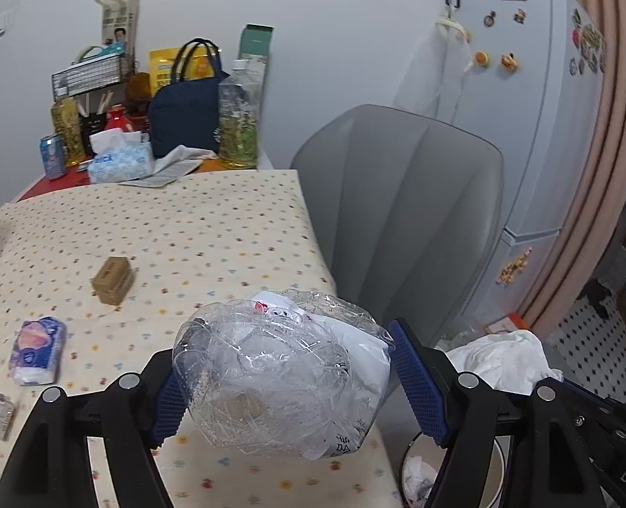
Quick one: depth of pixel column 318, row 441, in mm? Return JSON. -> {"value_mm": 83}
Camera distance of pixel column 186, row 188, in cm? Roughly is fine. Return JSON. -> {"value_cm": 49}
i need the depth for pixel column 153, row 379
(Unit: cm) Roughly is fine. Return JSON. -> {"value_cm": 7}
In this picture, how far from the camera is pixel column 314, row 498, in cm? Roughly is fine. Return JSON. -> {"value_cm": 15}
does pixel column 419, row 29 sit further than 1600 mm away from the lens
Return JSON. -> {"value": false}
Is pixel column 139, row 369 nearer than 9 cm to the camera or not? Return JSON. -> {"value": false}
